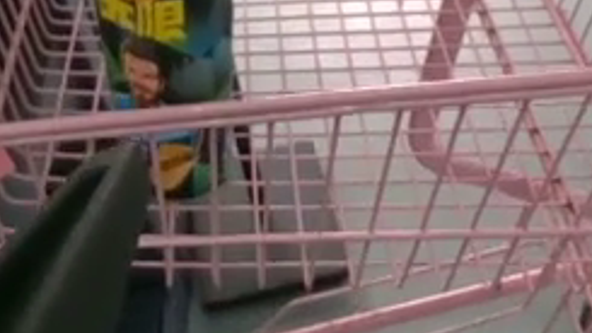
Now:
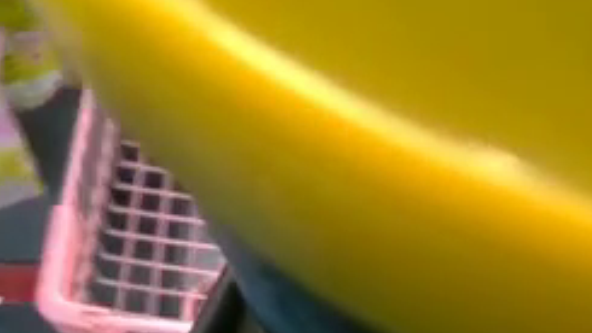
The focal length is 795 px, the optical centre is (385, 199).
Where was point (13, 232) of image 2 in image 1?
out of view
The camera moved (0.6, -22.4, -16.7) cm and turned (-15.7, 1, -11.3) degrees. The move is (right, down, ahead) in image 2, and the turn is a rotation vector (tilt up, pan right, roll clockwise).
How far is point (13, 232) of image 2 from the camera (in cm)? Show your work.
In image 1: out of view, so can't triangulate
Depth ≈ 71.8 cm
